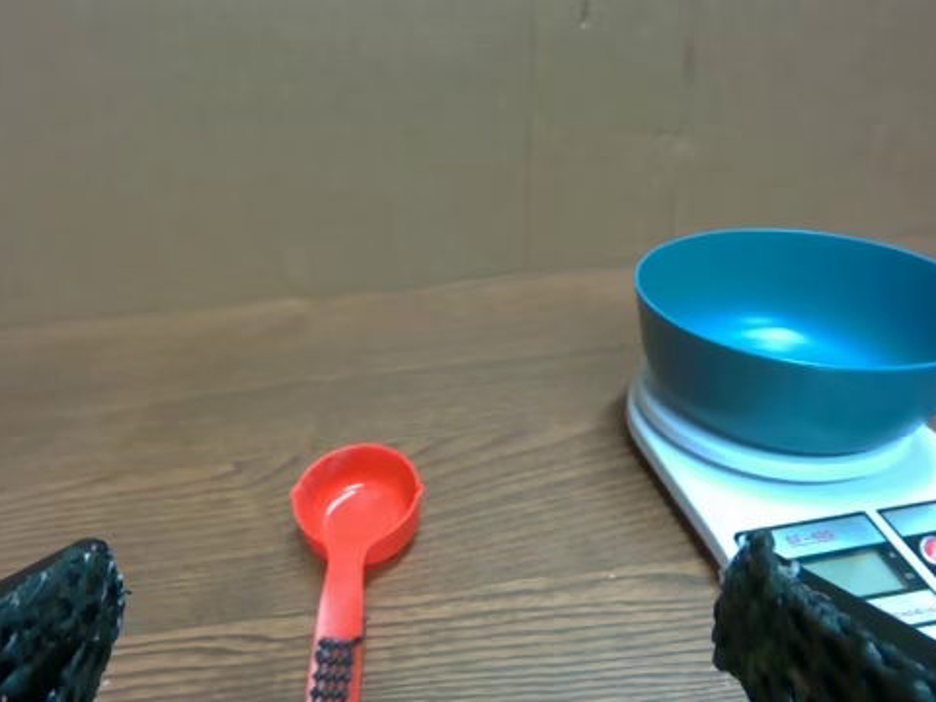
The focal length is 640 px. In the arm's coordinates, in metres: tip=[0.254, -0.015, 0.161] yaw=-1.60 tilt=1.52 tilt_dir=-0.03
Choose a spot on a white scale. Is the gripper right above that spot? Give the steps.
White scale: pixel (899, 519)
Spot straight below the gripper: below the picture
Offset right in the picture ≈ 0.211 m
Offset up in the picture ≈ 0.149 m
Picture right, in the arm's axes = (cos(yaw), sin(yaw)) = (cos(-1.60), sin(-1.60)) = (-0.029, -1.000)
Picture up, in the arm's axes = (-sin(yaw), cos(yaw)) = (1.000, -0.029)
Move = offset right · picture right + offset up · picture up = 0.211 · (-0.029, -1.000) + 0.149 · (1.000, -0.029) = (0.143, -0.215) m
Target = tip + move = (0.254, -0.015) + (0.143, -0.215) = (0.397, -0.230) m
Length of the move = √(0.143² + (-0.215)²) = 0.258 m
Lined up (within 0.02 m)? 0.258 ≥ 0.02, so no
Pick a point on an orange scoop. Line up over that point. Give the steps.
Orange scoop: pixel (357, 494)
Spot straight below the gripper: below the picture
Offset right in the picture ≈ -0.046 m
Offset up in the picture ≈ 0.189 m
Picture right, in the arm's axes = (cos(yaw), sin(yaw)) = (cos(-1.60), sin(-1.60)) = (-0.029, -1.000)
Picture up, in the arm's axes = (-sin(yaw), cos(yaw)) = (1.000, -0.029)
Move = offset right · picture right + offset up · picture up = -0.046 · (-0.029, -1.000) + 0.189 · (1.000, -0.029) = (0.190, 0.041) m
Target = tip + move = (0.254, -0.015) + (0.190, 0.041) = (0.444, 0.026) m
Length of the move = √(0.190² + 0.041²) = 0.194 m
Lined up before the move (within 0.02 m)? 0.194 ≥ 0.02, so no
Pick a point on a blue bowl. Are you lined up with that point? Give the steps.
Blue bowl: pixel (821, 334)
Spot straight below the gripper: below the picture
Offset right in the picture ≈ 0.236 m
Offset up in the picture ≈ 0.279 m
Picture right, in the arm's axes = (cos(yaw), sin(yaw)) = (cos(-1.60), sin(-1.60)) = (-0.029, -1.000)
Picture up, in the arm's axes = (-sin(yaw), cos(yaw)) = (1.000, -0.029)
Move = offset right · picture right + offset up · picture up = 0.236 · (-0.029, -1.000) + 0.279 · (1.000, -0.029) = (0.272, -0.244) m
Target = tip + move = (0.254, -0.015) + (0.272, -0.244) = (0.526, -0.259) m
Length of the move = √(0.272² + (-0.244)²) = 0.365 m
Lined up (within 0.02 m)? 0.365 ≥ 0.02, so no
